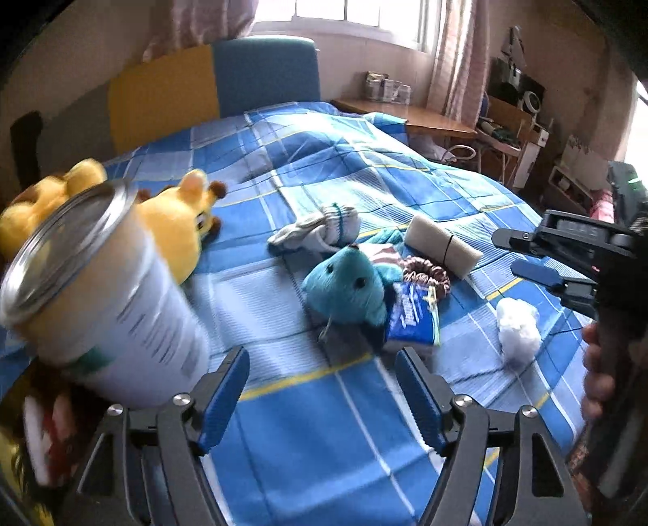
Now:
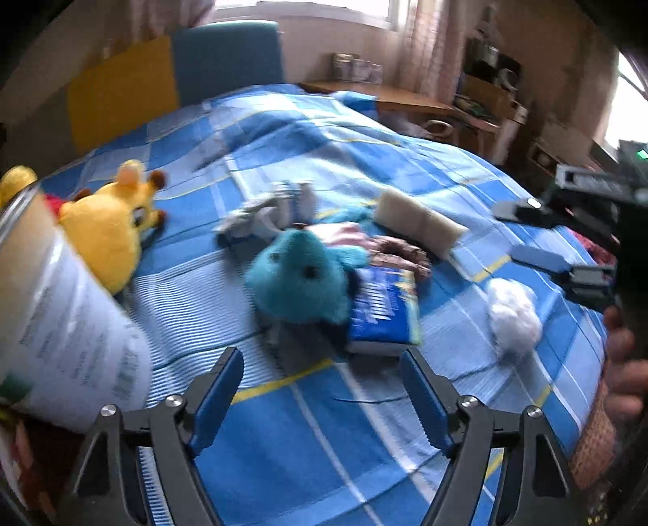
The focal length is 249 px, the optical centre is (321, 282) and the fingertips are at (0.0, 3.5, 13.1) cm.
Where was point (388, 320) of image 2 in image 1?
[415, 326]
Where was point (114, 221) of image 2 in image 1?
[181, 223]
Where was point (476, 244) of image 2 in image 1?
[491, 268]
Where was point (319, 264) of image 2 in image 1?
[365, 277]
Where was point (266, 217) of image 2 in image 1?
[317, 233]
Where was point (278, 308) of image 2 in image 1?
[329, 310]
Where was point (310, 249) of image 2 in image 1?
[359, 265]
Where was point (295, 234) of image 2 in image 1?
[349, 252]
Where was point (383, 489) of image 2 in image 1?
[406, 464]
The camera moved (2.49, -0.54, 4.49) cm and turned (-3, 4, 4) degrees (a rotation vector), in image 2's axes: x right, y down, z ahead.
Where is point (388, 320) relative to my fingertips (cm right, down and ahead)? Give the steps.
Same point in image 1: (415, 326)
Lens distortion: too large to triangulate
Depth by eye ≈ 17.7 cm
Right of the camera ≈ 4.9 cm
Down from the camera ≈ 2.8 cm
Offset = (right, down, depth) − fingertips = (4.9, 2.8, 17.7) − (0.0, 3.5, 13.1) = (4.9, -0.7, 4.6) cm
Between the fingers? no
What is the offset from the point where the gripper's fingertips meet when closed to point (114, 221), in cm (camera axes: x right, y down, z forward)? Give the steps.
Same point in image 1: (181, 223)
Lens distortion: too large to triangulate
Depth by eye ≈ 15.4 cm
Right of the camera ≈ -18.0 cm
Down from the camera ≈ -5.3 cm
Offset = (right, down, depth) − fingertips = (-18.0, -5.3, 15.4) − (0.0, 3.5, 13.1) = (-18.0, -8.8, 2.3) cm
Between the fingers? no
